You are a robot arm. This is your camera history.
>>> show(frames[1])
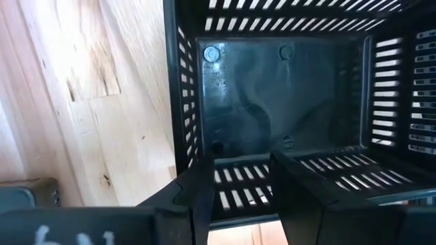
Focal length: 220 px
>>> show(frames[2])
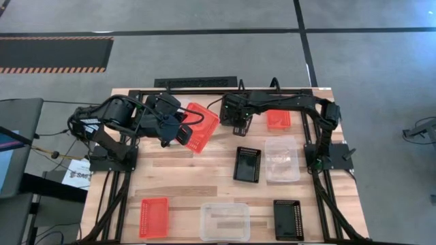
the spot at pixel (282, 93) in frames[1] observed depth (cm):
20
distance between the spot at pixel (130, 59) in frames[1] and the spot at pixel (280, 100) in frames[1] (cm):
13
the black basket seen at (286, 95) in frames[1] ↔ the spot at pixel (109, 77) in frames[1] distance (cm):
15
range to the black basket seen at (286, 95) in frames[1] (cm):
20
